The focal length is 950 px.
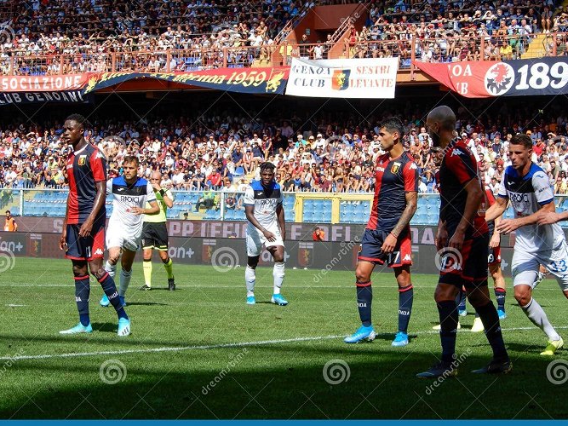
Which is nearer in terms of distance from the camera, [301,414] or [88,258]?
[301,414]

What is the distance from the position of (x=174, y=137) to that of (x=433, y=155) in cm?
1440

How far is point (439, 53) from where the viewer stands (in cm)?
3402

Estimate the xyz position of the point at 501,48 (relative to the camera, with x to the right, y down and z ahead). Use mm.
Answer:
(7423, -5633, 32461)

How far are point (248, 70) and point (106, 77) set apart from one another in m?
6.70

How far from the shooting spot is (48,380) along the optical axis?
7.53 meters

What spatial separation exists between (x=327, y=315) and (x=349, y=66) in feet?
72.5

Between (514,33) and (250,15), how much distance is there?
13401 mm

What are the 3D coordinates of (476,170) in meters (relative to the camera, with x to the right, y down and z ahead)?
(1.67, -0.37, 8.22)

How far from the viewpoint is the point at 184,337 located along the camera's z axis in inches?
413

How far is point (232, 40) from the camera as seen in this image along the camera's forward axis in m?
38.9

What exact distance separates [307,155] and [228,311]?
786 inches

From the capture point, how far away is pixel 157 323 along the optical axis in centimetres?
1201

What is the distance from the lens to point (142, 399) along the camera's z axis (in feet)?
22.3

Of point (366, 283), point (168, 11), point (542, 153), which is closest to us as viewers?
point (366, 283)

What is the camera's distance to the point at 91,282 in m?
20.8

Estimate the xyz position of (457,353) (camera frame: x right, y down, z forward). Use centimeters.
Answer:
(175, 141, 955)

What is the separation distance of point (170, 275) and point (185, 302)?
3.13 metres

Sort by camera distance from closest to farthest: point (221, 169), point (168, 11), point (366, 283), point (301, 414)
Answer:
1. point (301, 414)
2. point (366, 283)
3. point (221, 169)
4. point (168, 11)

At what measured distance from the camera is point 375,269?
2756 centimetres

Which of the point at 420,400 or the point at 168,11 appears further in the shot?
the point at 168,11

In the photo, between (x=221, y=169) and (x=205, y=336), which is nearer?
(x=205, y=336)

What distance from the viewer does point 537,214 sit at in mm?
8726
